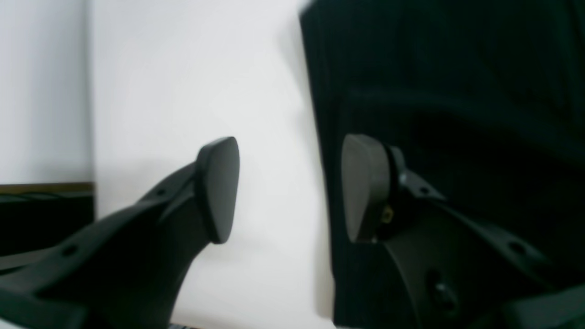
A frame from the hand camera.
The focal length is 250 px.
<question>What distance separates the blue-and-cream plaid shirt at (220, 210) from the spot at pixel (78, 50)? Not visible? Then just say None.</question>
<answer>None</answer>
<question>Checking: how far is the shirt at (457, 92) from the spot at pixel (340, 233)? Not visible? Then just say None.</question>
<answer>0.136m</answer>
